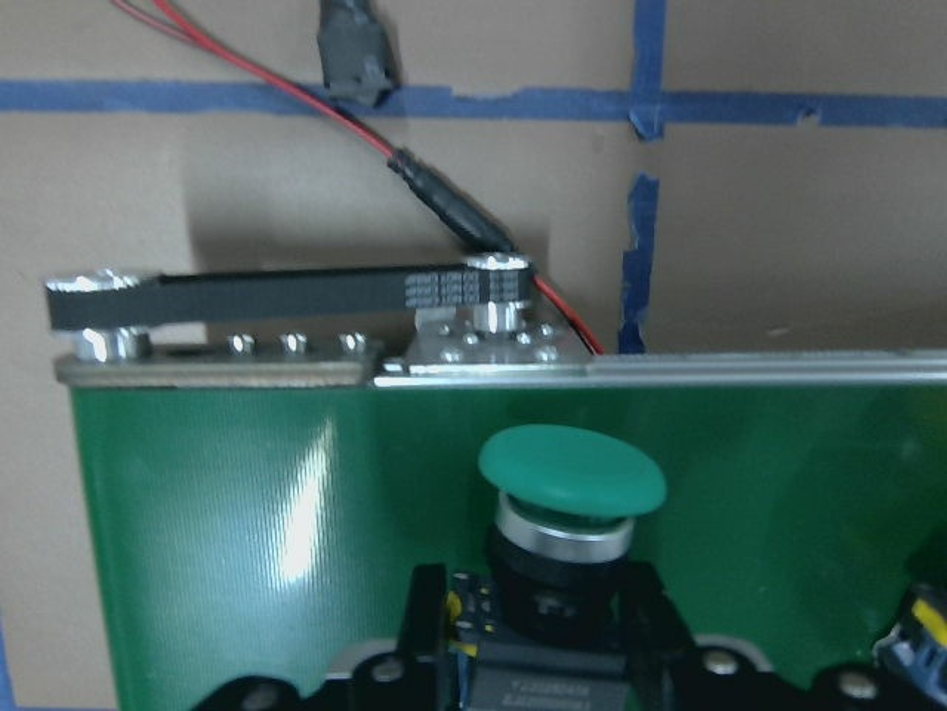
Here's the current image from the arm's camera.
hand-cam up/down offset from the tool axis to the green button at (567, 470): up by 1.4 inches
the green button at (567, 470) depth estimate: 5.7 inches
